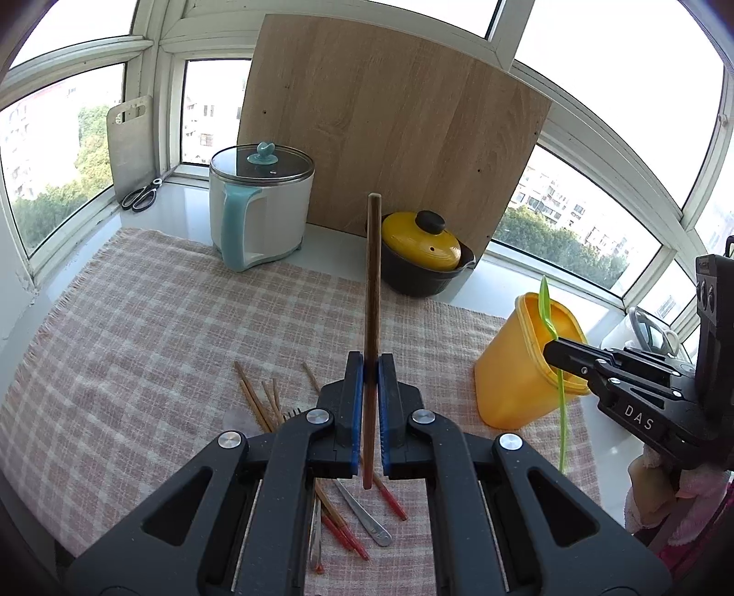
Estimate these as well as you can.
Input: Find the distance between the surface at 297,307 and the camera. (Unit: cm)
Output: Approximately 39 centimeters.
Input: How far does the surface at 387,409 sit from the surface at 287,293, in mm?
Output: Approximately 346 millimeters.
